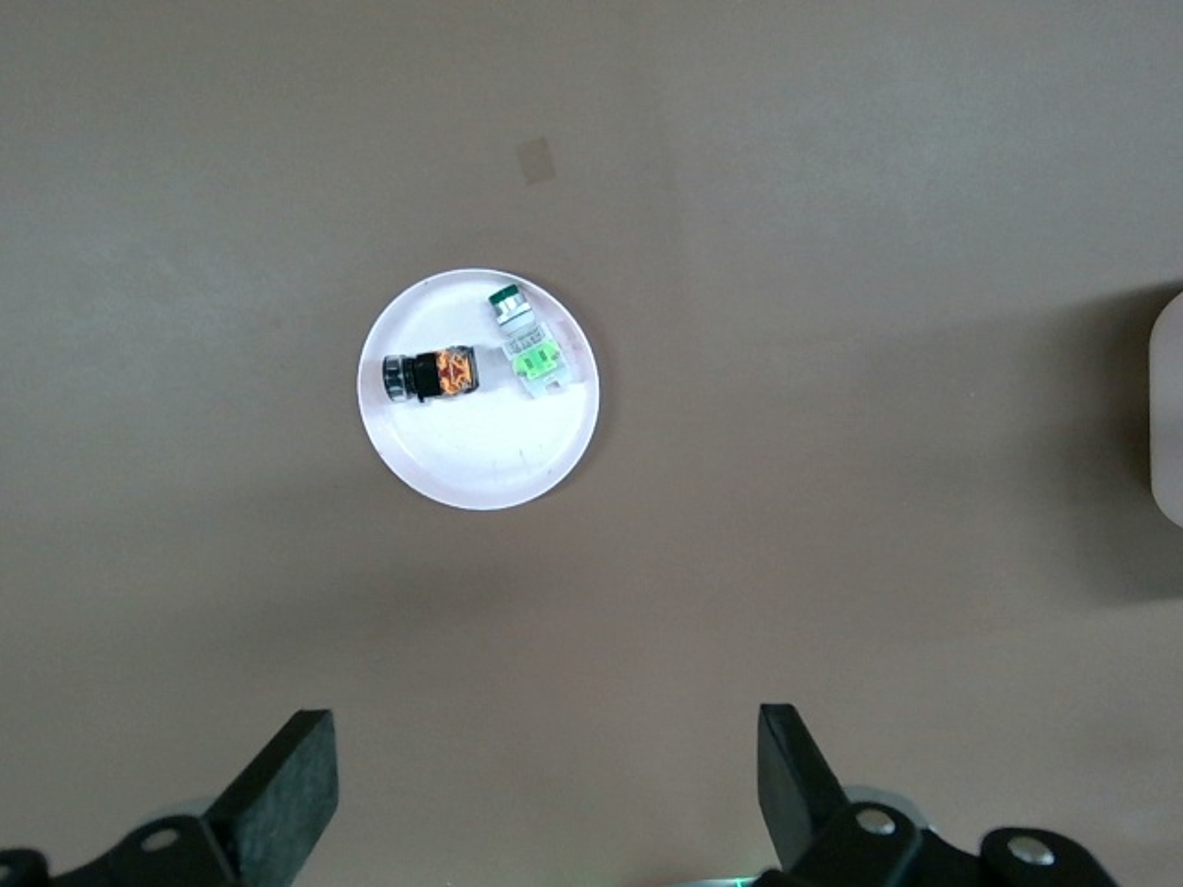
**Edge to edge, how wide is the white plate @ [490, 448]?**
18.5 centimeters

